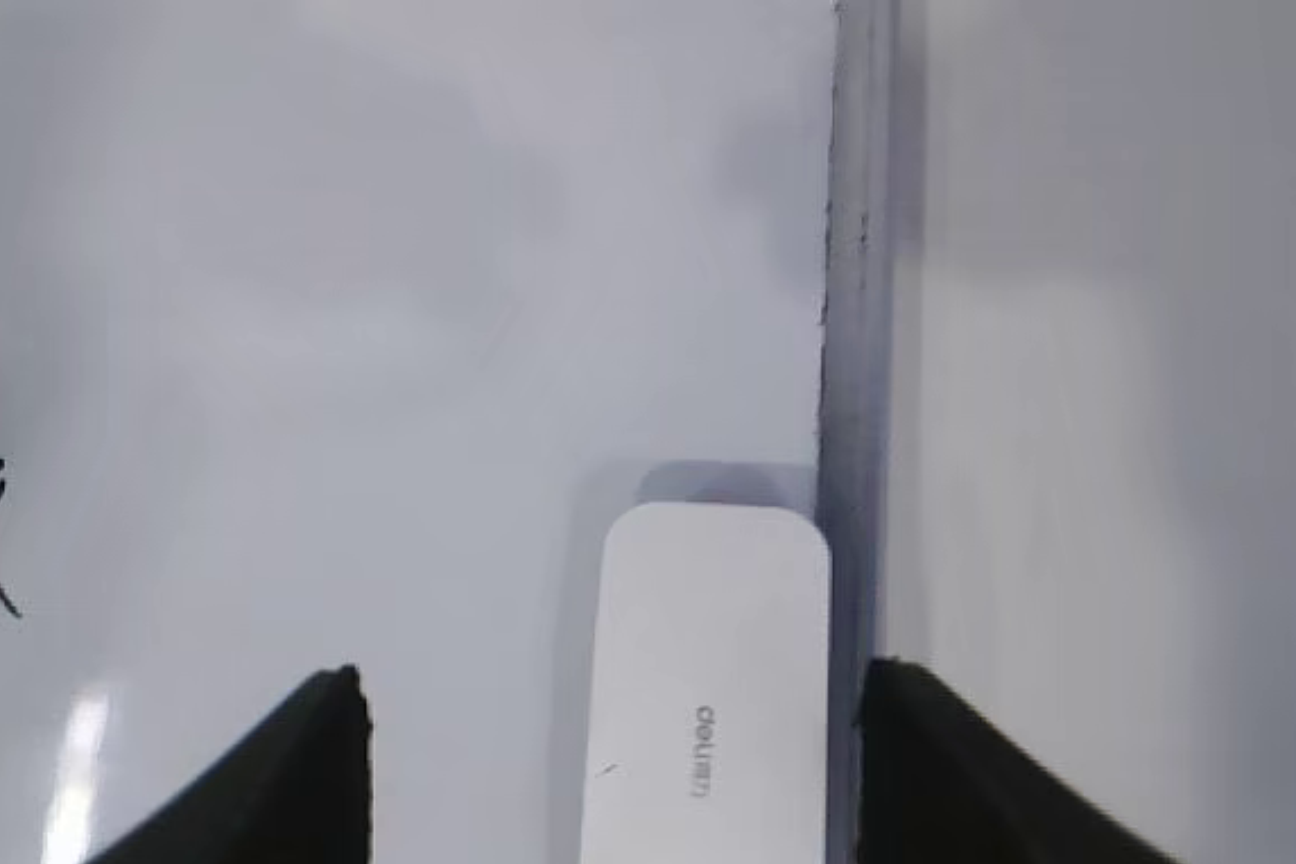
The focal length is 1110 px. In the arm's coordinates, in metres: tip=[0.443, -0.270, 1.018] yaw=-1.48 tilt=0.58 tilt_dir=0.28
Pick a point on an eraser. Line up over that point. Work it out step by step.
Eraser: pixel (704, 758)
Where the gripper would land: (675, 692)
Offset right in the picture ≈ 0.007 m
Offset up in the picture ≈ -0.017 m
Picture right, in the arm's axes = (cos(yaw), sin(yaw)) = (cos(-1.48), sin(-1.48)) = (0.091, -0.996)
Picture up, in the arm's axes = (-sin(yaw), cos(yaw)) = (0.996, 0.091)
Move = offset right × picture right + offset up × picture up = 0.007 × (0.091, -0.996) + (-0.017) × (0.996, 0.091) = (-0.016, -0.009) m
New position = tip + move = (0.443, -0.270) + (-0.016, -0.009) = (0.427, -0.279) m
Length of the move = √((-0.016)² + (-0.009)²) = 0.018 m
Already lined up (within 0.02 m)? 0.018 < 0.02, so yes
